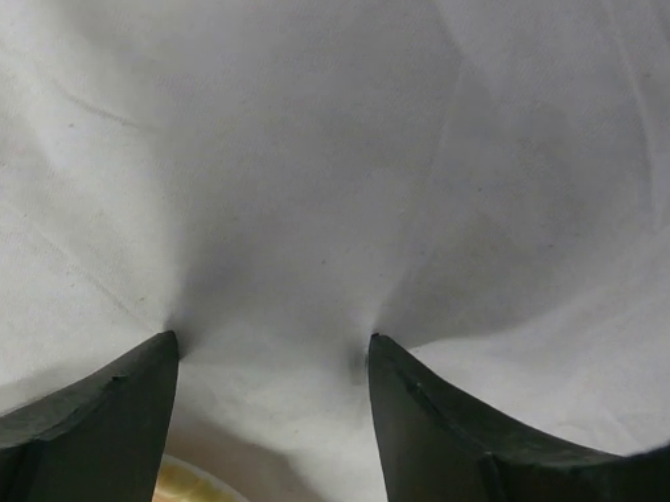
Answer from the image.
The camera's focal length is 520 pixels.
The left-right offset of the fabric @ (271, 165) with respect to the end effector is 0.1 centimetres right.
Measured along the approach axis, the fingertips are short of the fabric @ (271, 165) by 1.7 centimetres.
